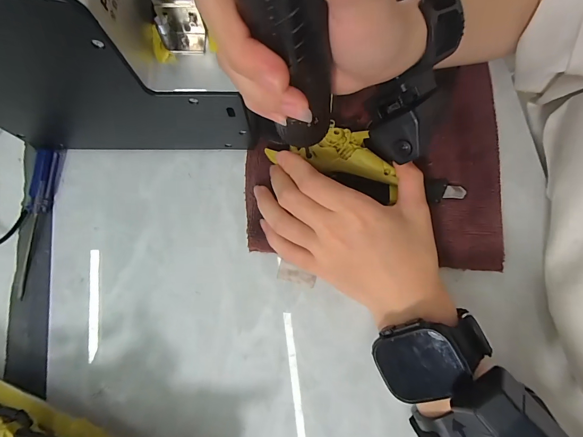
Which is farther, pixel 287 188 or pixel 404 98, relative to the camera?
pixel 287 188

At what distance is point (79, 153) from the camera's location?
0.881 ft

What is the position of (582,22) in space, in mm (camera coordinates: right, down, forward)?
(177, -119, 195)

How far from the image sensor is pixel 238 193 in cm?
26.6

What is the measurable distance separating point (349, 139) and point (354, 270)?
104mm

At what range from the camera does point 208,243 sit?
25.8cm

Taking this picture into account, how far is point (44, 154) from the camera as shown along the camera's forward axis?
0.858 ft

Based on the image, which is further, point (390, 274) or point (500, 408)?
point (390, 274)

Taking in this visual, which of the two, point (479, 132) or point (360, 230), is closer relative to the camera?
point (360, 230)

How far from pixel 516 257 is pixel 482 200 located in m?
0.051

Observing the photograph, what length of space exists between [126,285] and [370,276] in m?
0.183

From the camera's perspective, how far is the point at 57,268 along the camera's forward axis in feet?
0.830

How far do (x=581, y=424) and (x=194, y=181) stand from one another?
1.093 feet

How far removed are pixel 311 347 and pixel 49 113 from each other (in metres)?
0.263

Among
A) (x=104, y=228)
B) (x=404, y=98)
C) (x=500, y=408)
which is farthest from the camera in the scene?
(x=104, y=228)

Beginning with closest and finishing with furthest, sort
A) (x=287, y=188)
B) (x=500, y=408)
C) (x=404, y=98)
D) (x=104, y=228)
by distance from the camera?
(x=500, y=408) → (x=404, y=98) → (x=287, y=188) → (x=104, y=228)

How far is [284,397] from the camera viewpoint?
0.231m

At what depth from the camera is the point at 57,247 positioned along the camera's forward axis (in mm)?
257

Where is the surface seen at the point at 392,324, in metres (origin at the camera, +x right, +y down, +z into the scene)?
(0.065, 0.068, 0.207)

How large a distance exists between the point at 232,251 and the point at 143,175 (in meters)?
0.098

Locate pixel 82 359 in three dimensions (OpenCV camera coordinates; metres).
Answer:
(-0.152, 0.102, 0.234)

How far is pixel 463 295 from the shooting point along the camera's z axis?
0.242m

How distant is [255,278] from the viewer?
0.827 feet
